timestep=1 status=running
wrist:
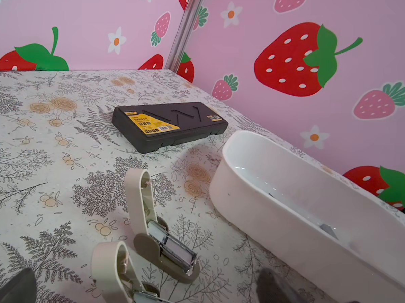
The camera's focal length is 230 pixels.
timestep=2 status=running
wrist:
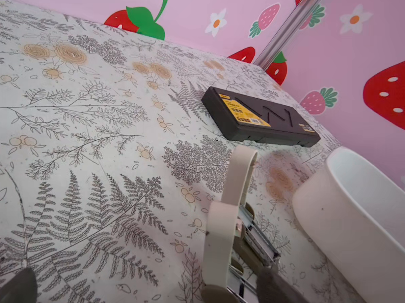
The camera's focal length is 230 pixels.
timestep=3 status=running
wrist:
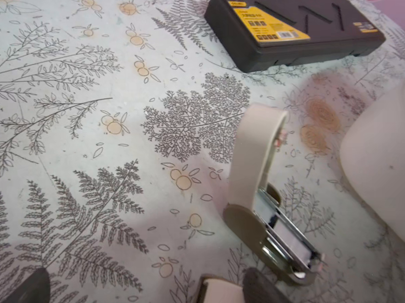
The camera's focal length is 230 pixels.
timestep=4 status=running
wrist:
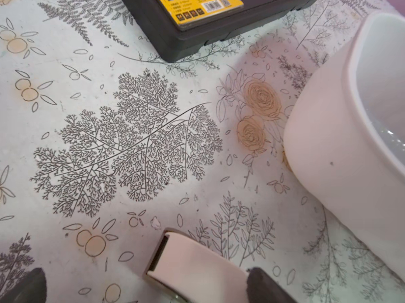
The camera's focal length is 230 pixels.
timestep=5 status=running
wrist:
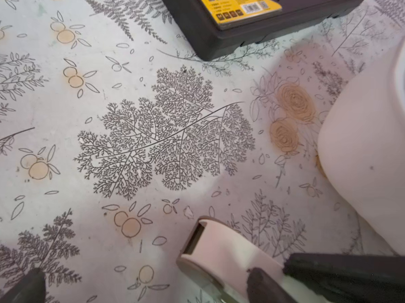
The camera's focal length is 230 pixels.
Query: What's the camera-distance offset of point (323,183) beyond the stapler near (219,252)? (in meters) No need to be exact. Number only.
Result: 0.09
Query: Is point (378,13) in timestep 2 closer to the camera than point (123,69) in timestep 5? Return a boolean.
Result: false
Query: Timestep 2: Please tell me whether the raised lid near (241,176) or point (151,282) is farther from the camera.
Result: raised lid near (241,176)
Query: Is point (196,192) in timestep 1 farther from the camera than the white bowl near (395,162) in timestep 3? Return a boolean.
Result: true
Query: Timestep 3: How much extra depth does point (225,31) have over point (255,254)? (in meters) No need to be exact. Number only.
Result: 0.09
